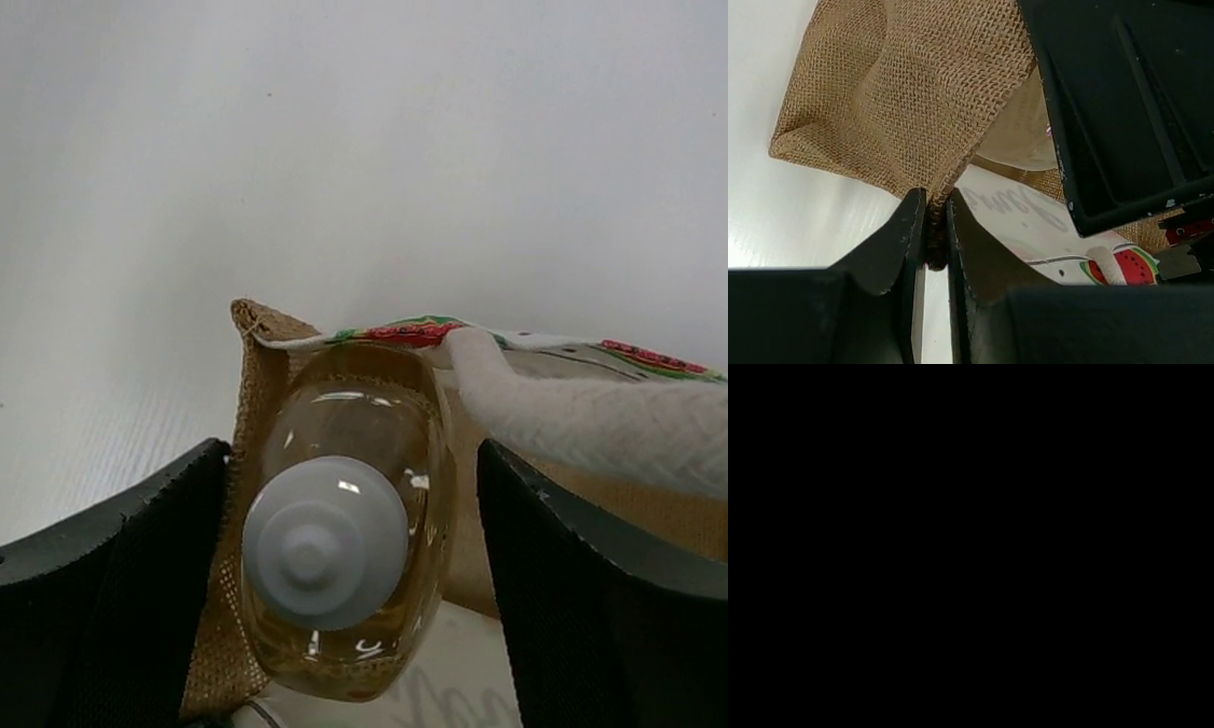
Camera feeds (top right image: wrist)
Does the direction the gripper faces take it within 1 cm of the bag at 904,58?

No

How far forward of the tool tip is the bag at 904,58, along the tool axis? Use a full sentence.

In the pointing direction, the distance still to close between the jaws and the bag at 904,58 is 4.6 cm.

